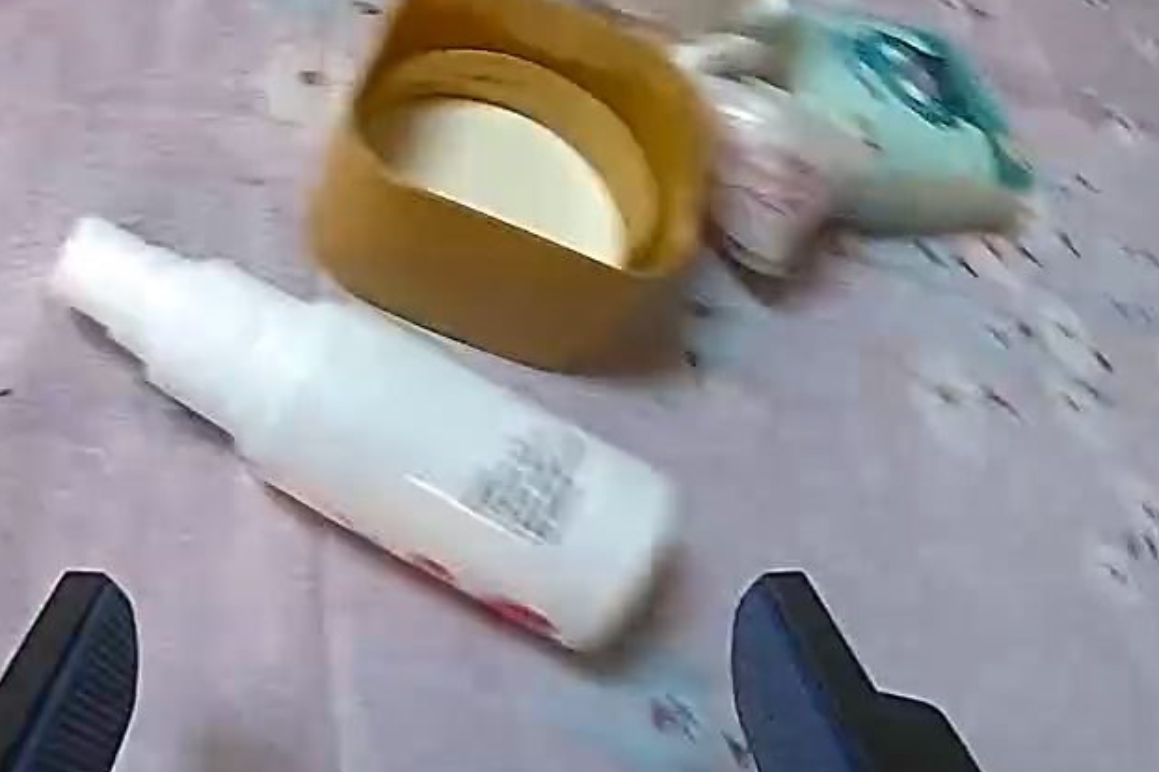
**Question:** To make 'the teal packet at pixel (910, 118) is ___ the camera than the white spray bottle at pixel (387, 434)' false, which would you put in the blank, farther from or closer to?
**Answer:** closer to

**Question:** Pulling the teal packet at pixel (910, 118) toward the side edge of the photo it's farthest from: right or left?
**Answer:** left

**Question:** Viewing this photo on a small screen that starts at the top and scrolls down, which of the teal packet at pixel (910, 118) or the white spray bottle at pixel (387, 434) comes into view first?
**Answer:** the teal packet

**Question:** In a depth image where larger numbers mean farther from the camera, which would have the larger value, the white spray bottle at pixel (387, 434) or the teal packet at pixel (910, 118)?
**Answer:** the teal packet

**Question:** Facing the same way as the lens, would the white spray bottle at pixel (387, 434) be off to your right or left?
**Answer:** left

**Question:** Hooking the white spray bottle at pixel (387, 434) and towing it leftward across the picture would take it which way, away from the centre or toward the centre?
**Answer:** away from the centre

